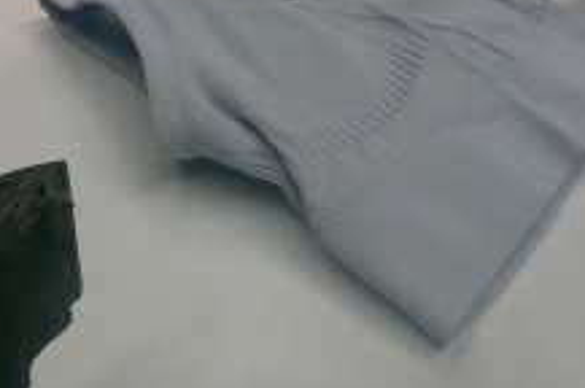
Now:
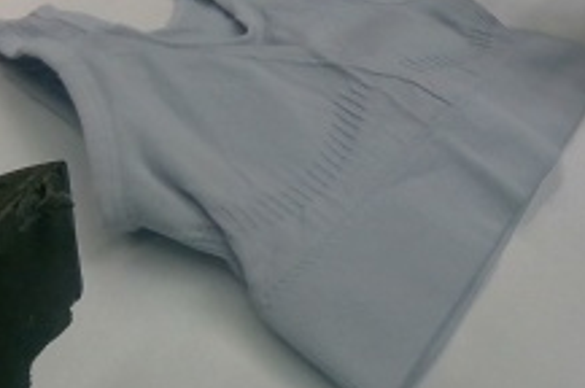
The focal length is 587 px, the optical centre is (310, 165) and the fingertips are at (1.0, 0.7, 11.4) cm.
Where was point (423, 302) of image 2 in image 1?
[486, 237]
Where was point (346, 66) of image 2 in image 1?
[403, 18]
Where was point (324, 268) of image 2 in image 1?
[384, 197]
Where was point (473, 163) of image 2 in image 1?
[533, 113]
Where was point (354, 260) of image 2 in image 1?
[414, 192]
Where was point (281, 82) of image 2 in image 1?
[337, 31]
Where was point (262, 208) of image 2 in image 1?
[321, 139]
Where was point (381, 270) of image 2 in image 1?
[442, 204]
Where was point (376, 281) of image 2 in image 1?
[437, 214]
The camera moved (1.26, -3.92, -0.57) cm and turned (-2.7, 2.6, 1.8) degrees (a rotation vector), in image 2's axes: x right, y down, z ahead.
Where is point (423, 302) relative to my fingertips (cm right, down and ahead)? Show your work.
Match in image 1: (486, 237)
Lens distortion: small
Corrected for the turn = (486, 237) rotated by (2.7, -2.6, -1.8) degrees = (458, 203)
Shift in y = 203 − 302 = -99 px
Pixels from centre = 203 − 165 = 38 px
Depth = (focal length × move down − pixels from centre × move ahead) / shift = (587 × (-3.92) − 38 × (-0.57)) / (-99) = (-2301.04 − (-21.66)) / (-99) = -2279.38 / (-99) = 23.0 cm
Right of the camera = (x − centre x) × depth / focal length = (423 − 310) × 23.0 / 587 = 4.4 cm
Down from the camera = (y − centre y) × depth / focal length = (302 − 165) × 23.0 / 587 = 5.4 cm
Offset = (right, down, depth) − fingertips = (4.4, 5.4, 23.0) − (1.0, 0.7, 11.4) = (3.4, 4.7, 11.6) cm
Between the fingers? no
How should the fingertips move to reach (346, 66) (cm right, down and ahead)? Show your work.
Match in image 1: (403, 18)
Lens distortion: small
Corrected for the turn = (403, 18) rotated by (2.7, -2.6, -1.8) degrees = (372, -13)
Shift in y = -13 − 66 = -79 px
Pixels from centre = -13 − 165 = -178 px
Depth = (focal length × move down − pixels from centre × move ahead) / shift = (587 × (-3.92) − (-178) × (-0.57)) / (-79) = (-2301.04 − 101.46) / (-79) = -2402.5 / (-79) = 30.4 cm
Right of the camera = (x − centre x) × depth / focal length = (346 − 310) × 30.4 / 587 = 1.9 cm
Down from the camera = (y − centre y) × depth / focal length = (66 − 165) × 30.4 / 587 = -5.1 cm
Offset = (right, down, depth) − fingertips = (1.9, -5.1, 30.4) − (1.0, 0.7, 11.4) = (0.9, -5.8, 19.0) cm
Between the fingers? no
